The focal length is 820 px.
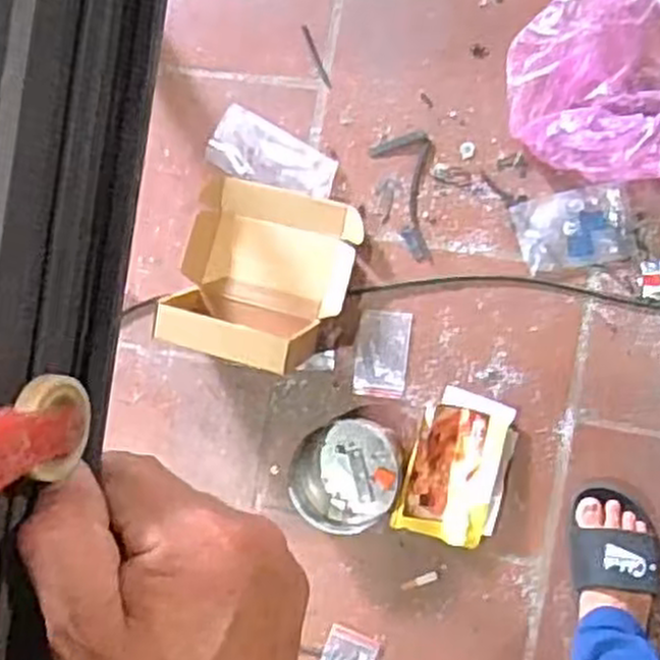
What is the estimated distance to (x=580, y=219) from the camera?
1052 mm

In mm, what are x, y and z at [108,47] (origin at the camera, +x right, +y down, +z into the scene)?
(-75, -96, 287)

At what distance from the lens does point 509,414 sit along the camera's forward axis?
1.064m

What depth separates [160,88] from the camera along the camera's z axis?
1.181 meters

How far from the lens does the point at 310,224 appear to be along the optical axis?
1133 millimetres

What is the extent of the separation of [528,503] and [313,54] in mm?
682

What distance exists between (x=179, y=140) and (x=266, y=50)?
0.577 ft

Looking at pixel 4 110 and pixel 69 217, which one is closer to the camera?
pixel 4 110

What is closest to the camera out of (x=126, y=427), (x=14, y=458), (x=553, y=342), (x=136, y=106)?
(x=14, y=458)

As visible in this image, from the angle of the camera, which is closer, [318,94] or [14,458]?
[14,458]

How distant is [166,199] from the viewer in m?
1.198

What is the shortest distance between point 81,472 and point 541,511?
892 mm

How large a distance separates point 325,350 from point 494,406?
24.5 cm

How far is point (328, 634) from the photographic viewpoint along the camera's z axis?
1.121 meters

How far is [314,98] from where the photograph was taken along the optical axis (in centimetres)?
114.7

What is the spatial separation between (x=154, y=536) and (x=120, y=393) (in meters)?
0.974

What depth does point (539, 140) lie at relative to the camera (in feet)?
3.458

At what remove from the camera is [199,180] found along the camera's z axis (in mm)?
1189

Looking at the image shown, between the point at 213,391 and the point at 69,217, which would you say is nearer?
the point at 69,217

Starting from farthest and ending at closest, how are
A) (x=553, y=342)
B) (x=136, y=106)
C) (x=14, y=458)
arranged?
(x=553, y=342)
(x=136, y=106)
(x=14, y=458)

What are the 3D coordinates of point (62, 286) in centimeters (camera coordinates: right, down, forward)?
(-9.1, -1.5, 28.5)

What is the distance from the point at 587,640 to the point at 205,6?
976mm

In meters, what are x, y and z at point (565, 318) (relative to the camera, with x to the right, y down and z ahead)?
(0.313, -0.015, 1.064)
